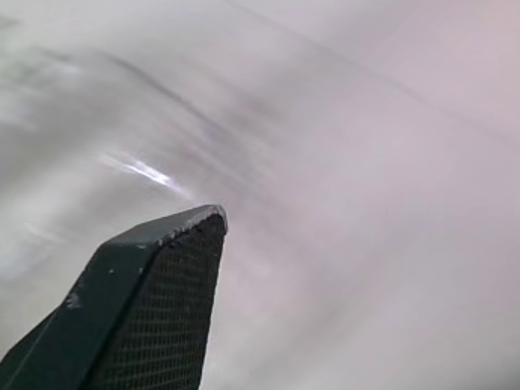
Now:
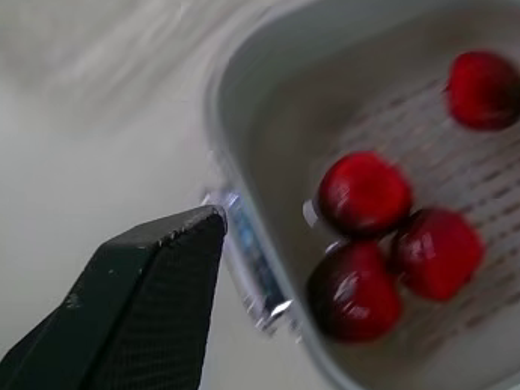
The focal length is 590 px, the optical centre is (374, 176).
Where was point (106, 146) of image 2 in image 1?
out of view
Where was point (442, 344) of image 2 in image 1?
out of view
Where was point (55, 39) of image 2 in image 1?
out of view
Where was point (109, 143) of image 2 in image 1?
out of view
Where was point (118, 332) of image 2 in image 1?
on the gripper
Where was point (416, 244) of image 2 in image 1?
out of view
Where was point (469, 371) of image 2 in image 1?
out of view
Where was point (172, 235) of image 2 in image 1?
on the gripper
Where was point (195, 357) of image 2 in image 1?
on the gripper
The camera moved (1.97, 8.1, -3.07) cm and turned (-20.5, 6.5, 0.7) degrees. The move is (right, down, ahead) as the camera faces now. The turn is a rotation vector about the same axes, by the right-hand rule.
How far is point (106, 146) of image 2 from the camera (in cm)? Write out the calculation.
Same point in image 1: out of view, so can't triangulate
Depth ≈ 27.4 cm
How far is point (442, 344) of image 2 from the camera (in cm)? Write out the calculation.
Same point in image 1: out of view, so can't triangulate
Depth ≈ 21.2 cm
